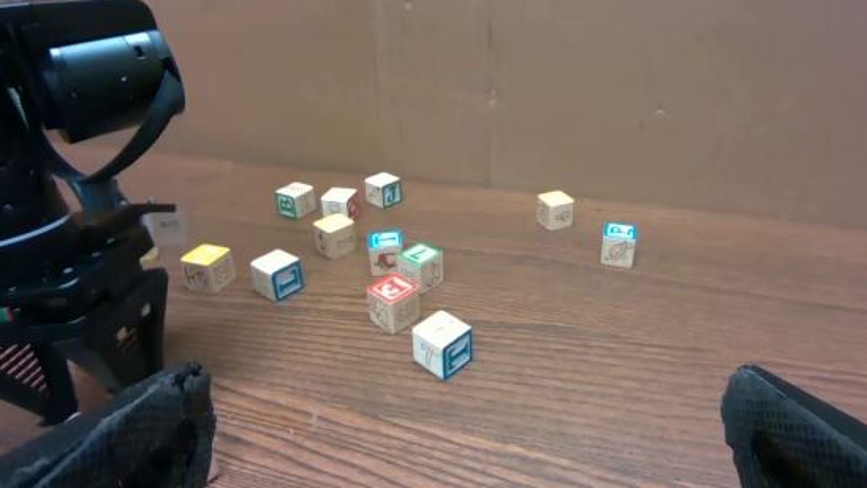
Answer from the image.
Suppose the white-and-blue cube at (619, 232) is dragged straight away from the cream cube at (443, 336). Which way does it move in the camera's view, right or left?
Right

To retreat from the white-and-blue cube at (619, 232), should a gripper at the image's centre head right or left in the picture?
Left

